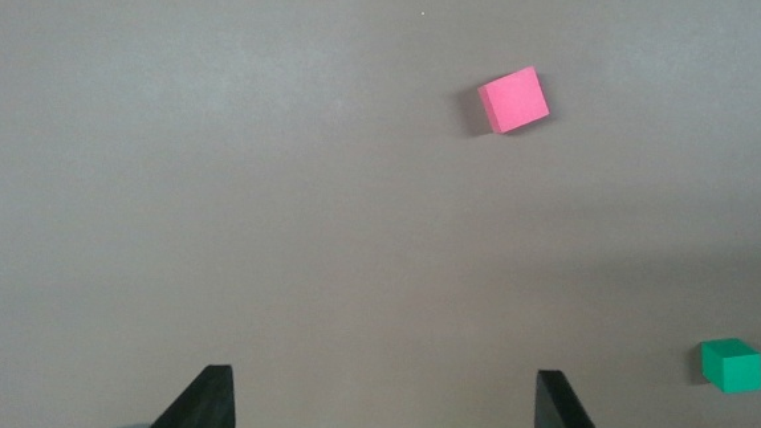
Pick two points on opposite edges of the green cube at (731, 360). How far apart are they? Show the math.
Physical size ≈ 6.6 cm
Edges: (730, 340), (734, 391)
Size in the image = √((734 − 730)² + (391 − 340)²) = 51 px
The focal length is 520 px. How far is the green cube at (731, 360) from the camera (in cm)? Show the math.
Depth = focal length × physical size / size in the image = 520 × 6.6 / 51 = 67.3 cm
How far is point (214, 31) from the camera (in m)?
0.631
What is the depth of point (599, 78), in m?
0.644
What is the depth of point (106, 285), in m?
0.680
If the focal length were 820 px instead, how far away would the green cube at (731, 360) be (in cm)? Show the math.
Depth = focal length × physical size / size in the image = 820 × 6.6 / 51 = 106.1 cm
